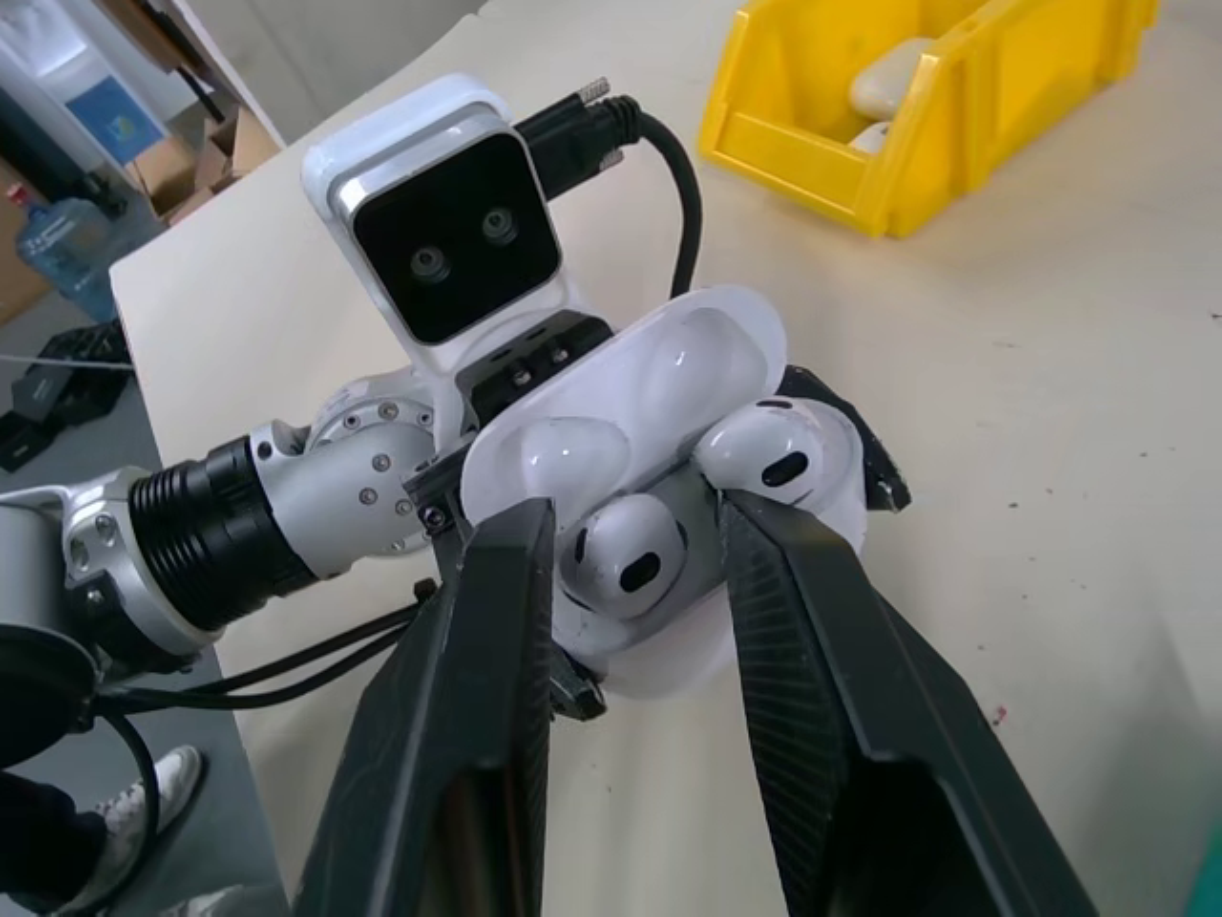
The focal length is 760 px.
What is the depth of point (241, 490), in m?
0.229
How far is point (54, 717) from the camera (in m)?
0.216
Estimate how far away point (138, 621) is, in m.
0.222
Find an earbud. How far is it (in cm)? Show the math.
Location: (625, 554)
Edges: (570, 595), (676, 524)
Size in the image = sqrt((676 - 570)**2 + (595 - 524)**2) = 128 px
Actual size ~ 1.9 cm
Depth = focal length * actual size / size in the image = 760 * 1.9 / 128 = 11.3 cm
